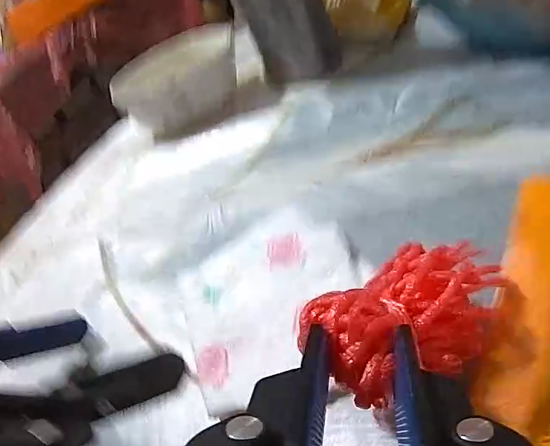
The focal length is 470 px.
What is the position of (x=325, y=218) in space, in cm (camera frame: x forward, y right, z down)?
(24.3, 2.6, -0.2)

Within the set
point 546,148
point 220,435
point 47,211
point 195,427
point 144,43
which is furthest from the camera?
point 144,43

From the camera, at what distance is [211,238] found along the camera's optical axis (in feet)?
0.88

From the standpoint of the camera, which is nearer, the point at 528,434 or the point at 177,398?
the point at 528,434

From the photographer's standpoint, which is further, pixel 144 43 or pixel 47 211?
pixel 144 43

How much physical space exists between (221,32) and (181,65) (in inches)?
2.08

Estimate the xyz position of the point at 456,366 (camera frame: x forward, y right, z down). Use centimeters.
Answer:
(11.9, 4.9, 4.0)

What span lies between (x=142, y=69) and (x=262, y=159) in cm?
19.2

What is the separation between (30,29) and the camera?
4.294 feet

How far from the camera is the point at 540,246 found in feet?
0.43

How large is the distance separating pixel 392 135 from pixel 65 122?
1426 mm

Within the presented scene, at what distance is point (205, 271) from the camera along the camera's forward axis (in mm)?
248

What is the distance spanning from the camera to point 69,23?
4.464 feet

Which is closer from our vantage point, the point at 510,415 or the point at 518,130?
the point at 510,415

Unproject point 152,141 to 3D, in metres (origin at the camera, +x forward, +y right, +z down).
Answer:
(0.405, -0.110, -0.071)

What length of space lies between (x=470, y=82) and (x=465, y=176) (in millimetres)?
103

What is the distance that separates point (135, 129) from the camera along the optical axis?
44.9 centimetres

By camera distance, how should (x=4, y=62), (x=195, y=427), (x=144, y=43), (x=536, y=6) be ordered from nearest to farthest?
(x=195, y=427) < (x=536, y=6) < (x=4, y=62) < (x=144, y=43)

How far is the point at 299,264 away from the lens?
0.22 m

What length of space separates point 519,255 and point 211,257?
16.6 cm

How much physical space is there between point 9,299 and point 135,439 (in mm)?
193

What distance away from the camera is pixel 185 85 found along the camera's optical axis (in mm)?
344

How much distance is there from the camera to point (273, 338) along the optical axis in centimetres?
19.8
